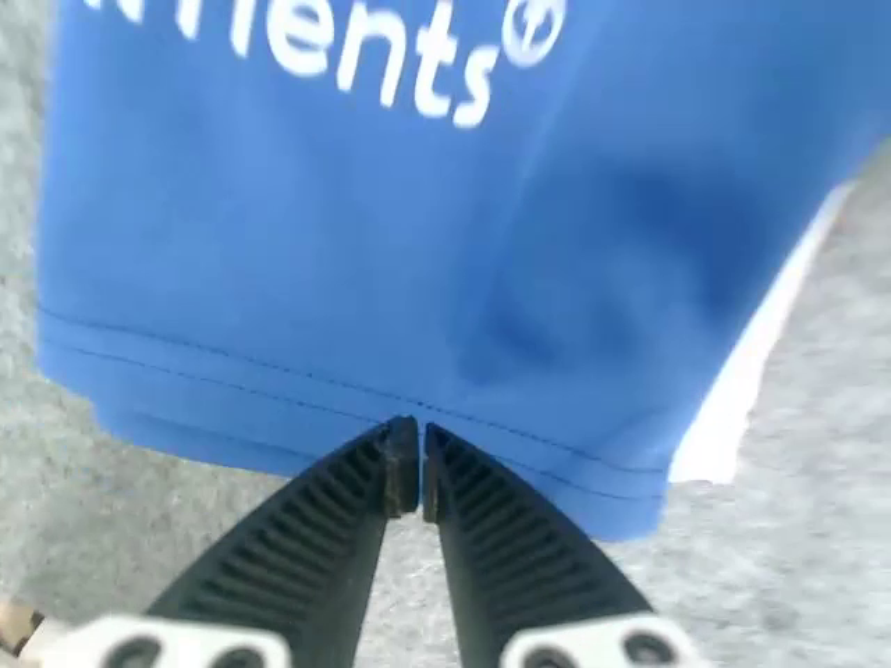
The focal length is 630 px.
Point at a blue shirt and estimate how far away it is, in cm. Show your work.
Position in the image: (506, 221)
Edge pixels: (38, 269), (777, 269)
Size in pixels = 777 - 38 = 739 px
Real size: about 15.1 cm
Distance from the camera = focal length * real size / size in pixels = 630 * 15.1 / 739 = 12.9 cm
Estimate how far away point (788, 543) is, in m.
0.208
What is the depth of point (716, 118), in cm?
11.7
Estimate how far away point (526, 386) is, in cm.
14.7
